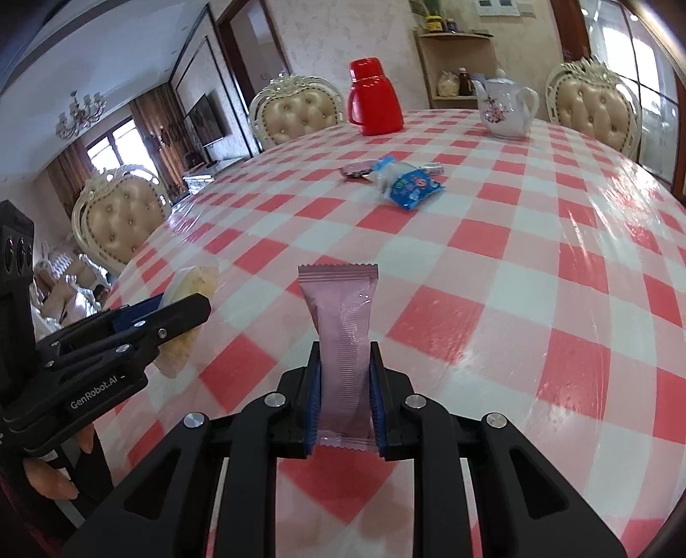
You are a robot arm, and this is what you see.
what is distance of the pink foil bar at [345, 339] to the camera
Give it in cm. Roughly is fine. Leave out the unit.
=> 11
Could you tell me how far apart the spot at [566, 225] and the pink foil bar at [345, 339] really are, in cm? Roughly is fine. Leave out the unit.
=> 28
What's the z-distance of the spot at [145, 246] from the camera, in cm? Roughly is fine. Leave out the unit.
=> 51
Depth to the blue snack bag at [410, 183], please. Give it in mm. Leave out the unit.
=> 294
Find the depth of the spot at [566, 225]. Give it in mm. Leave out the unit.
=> 211
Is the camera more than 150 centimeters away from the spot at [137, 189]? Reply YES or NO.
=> NO
